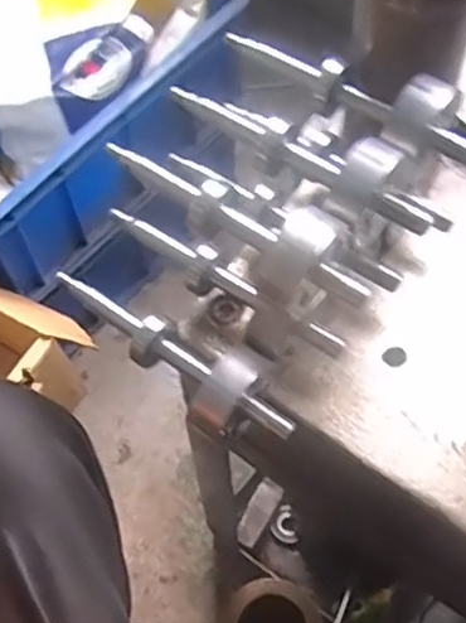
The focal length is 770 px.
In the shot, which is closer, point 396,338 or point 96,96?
point 396,338

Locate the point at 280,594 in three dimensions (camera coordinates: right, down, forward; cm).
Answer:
(4.1, 24.8, 65.7)

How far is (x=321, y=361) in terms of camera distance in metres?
0.432

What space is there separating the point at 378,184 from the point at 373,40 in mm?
96

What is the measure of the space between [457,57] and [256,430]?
47.2 cm

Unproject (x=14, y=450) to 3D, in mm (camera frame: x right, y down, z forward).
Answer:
(-101, 65, 349)

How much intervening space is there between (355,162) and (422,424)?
0.146 metres

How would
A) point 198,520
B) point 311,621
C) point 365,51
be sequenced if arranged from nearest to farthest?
1. point 365,51
2. point 311,621
3. point 198,520

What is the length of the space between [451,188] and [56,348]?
38.4 cm

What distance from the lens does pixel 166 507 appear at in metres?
0.845

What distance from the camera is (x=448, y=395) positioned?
426 millimetres

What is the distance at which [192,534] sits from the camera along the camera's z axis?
813 millimetres

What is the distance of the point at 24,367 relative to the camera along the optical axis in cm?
67.8

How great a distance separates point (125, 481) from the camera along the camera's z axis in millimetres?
865

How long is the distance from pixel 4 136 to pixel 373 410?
584 millimetres

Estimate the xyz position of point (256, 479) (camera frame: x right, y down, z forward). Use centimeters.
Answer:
(2.5, 18.2, 81.7)

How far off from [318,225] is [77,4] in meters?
0.597

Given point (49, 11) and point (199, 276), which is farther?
point (49, 11)

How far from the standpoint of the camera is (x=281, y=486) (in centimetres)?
81.8

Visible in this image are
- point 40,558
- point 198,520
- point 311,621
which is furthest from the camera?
point 198,520

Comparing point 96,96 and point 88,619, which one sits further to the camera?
point 96,96

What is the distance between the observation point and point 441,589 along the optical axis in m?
0.732

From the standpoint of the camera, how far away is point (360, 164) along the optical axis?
14.65 inches
